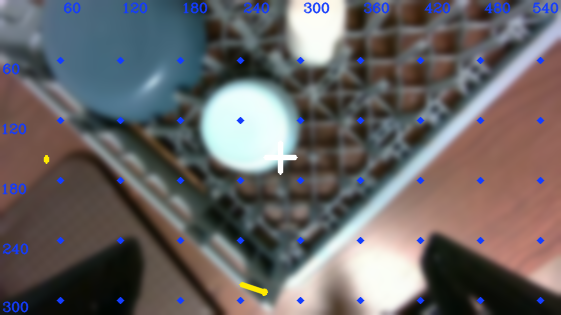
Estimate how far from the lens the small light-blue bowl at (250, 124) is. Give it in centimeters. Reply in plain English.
The z-distance from the camera to the small light-blue bowl at (250, 124) is 30.9 cm.
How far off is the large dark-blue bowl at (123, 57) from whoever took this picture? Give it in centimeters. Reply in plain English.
The depth of the large dark-blue bowl at (123, 57) is 31.2 cm.
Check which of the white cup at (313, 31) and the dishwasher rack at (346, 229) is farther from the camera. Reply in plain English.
Of the pair the white cup at (313, 31) and the dishwasher rack at (346, 229), the one farther out is the dishwasher rack.
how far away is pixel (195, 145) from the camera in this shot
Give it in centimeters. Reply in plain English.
The distance from the camera to pixel (195, 145) is 40.1 cm.
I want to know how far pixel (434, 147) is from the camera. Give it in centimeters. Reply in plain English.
Pixel (434, 147) appears at a camera distance of 36.0 cm.
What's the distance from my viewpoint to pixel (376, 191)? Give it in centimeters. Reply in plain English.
In this image, the depth of pixel (376, 191) is roughly 37.5 cm.
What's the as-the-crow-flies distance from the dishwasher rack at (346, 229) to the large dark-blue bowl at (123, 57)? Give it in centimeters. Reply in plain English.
The distance separating the dishwasher rack at (346, 229) and the large dark-blue bowl at (123, 57) is roughly 34.2 cm.
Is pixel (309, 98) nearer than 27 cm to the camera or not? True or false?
false
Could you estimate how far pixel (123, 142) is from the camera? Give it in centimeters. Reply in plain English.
Seen from the camera, pixel (123, 142) lies at a depth of 36.5 cm.
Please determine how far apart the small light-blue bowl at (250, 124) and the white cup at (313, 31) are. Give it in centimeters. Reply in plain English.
The segment joining the small light-blue bowl at (250, 124) and the white cup at (313, 31) has a length of 11.5 cm.
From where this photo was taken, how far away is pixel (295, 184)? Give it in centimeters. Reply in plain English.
Looking through the camera, pixel (295, 184) is about 40.0 cm away.
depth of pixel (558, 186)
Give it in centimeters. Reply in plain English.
The estimated depth of pixel (558, 186) from the camera is 37.3 cm.
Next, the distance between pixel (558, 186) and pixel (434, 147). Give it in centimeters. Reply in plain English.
The estimated distance from pixel (434, 147) to pixel (558, 186) is 18.0 cm.
